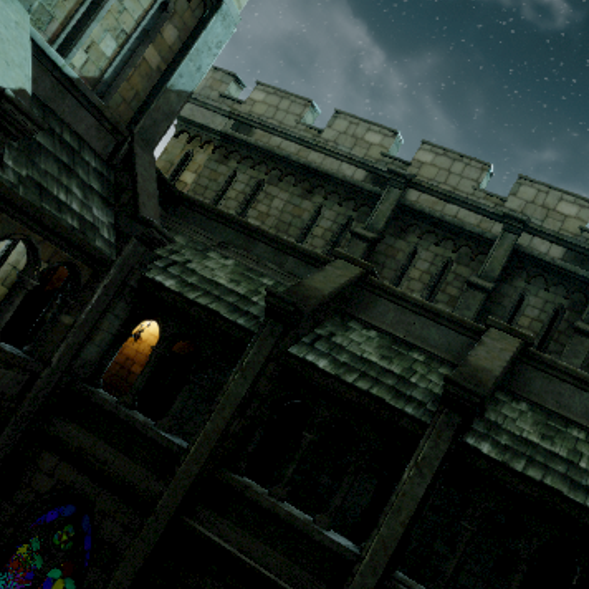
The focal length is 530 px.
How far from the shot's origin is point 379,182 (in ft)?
51.1

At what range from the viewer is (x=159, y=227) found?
10.9 m

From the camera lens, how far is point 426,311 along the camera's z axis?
1035cm

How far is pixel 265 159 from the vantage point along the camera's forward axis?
1749 cm

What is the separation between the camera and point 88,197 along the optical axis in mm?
10694

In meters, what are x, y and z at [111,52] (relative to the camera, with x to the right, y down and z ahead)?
(-3.15, -4.28, 11.23)

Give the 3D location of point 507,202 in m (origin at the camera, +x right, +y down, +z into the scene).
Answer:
(5.78, -2.46, 14.00)

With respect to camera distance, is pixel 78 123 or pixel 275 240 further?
pixel 275 240

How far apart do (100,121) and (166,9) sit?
2.59 metres

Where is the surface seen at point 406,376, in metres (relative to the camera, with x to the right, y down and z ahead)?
(2.05, 1.49, 9.29)

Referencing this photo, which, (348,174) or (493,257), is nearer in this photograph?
(493,257)

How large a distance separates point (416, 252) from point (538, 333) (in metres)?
4.11

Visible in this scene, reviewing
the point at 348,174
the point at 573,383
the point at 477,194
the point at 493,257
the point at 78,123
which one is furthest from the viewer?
the point at 348,174

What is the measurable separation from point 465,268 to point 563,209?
9.68 feet

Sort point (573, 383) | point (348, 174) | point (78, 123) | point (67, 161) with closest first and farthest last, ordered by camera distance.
point (573, 383) < point (67, 161) < point (78, 123) < point (348, 174)

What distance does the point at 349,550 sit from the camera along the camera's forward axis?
792cm

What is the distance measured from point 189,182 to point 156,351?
28.5ft

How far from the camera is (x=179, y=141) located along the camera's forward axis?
62.4ft

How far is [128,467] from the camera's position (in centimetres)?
970

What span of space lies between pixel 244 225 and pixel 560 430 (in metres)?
7.99

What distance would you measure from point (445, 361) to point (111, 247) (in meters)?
6.62

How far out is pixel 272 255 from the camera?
12193 mm

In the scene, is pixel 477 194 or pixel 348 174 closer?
pixel 477 194
